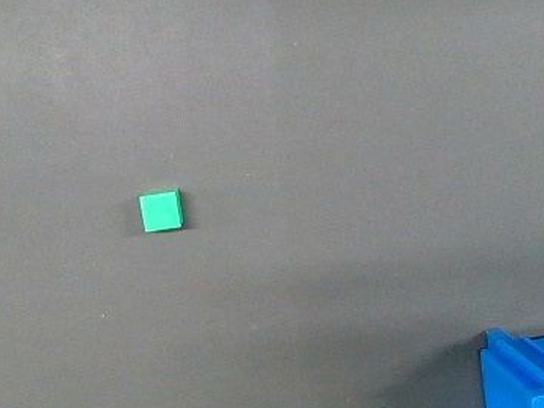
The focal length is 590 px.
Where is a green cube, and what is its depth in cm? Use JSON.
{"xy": [160, 207], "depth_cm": 56.7}
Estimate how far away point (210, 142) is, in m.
0.586
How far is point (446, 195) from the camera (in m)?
0.597
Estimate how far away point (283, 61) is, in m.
0.572
